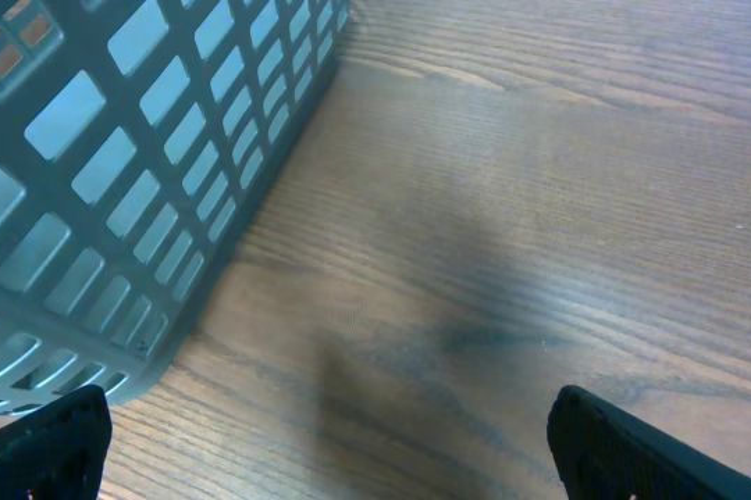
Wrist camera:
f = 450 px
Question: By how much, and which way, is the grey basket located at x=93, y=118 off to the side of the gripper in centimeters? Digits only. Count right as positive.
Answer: -7.0

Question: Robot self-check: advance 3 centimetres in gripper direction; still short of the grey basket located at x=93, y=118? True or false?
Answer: true

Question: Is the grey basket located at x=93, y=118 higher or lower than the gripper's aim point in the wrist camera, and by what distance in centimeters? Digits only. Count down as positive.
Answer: -4.8

